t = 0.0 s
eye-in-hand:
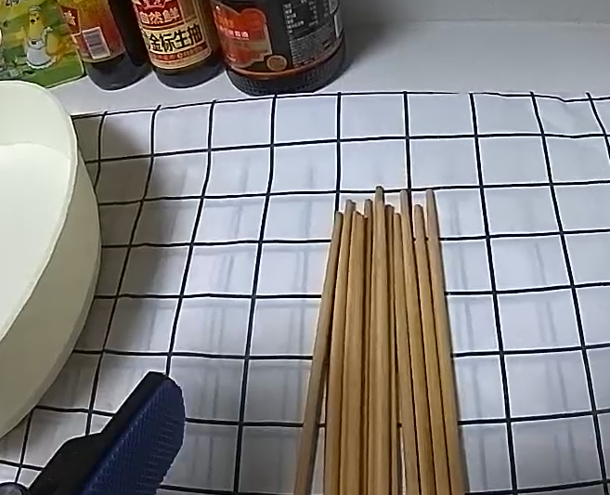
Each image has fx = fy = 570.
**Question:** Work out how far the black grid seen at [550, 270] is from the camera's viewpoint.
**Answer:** 313 millimeters or so.

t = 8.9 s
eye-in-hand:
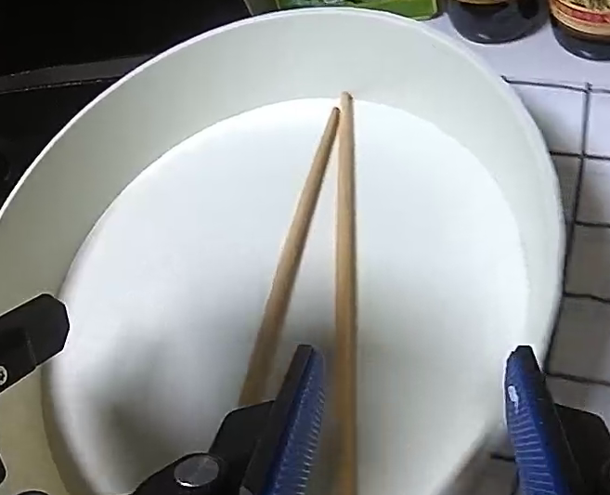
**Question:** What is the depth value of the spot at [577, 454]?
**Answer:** The spot at [577, 454] sits about 76 millimeters away.

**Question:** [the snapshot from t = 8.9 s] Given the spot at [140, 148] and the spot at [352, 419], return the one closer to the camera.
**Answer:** The spot at [352, 419] sits closer.

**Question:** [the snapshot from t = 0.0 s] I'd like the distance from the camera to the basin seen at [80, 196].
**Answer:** About 314 millimeters from the camera.

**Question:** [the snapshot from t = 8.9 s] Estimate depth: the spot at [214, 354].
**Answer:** 257 millimeters or so.

